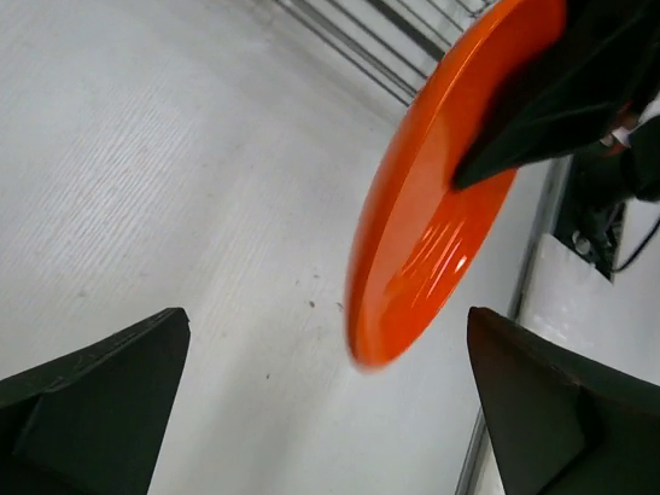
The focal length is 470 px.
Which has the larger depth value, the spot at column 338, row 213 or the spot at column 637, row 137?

spot at column 637, row 137

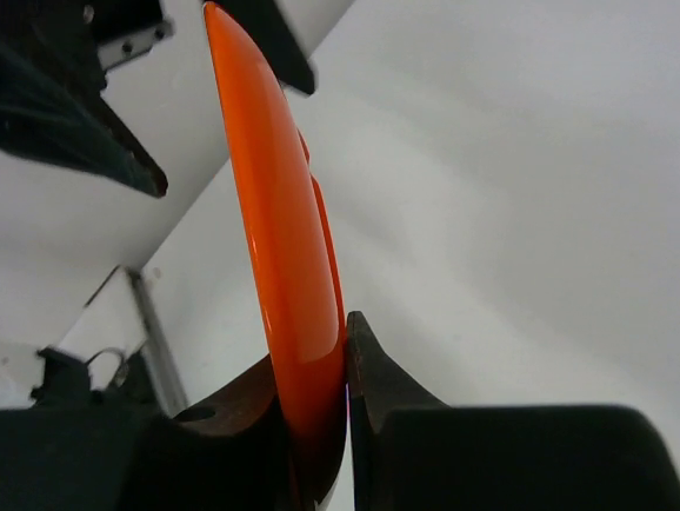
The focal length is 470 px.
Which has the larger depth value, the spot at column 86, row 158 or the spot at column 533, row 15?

spot at column 533, row 15

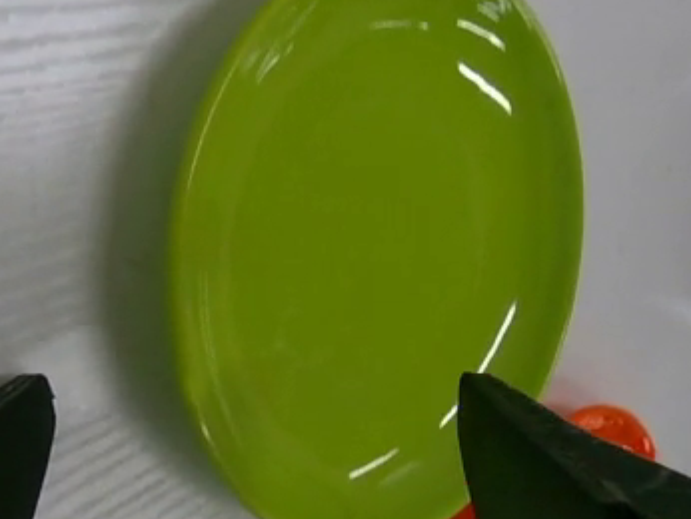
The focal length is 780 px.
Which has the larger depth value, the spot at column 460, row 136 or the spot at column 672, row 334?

spot at column 672, row 334

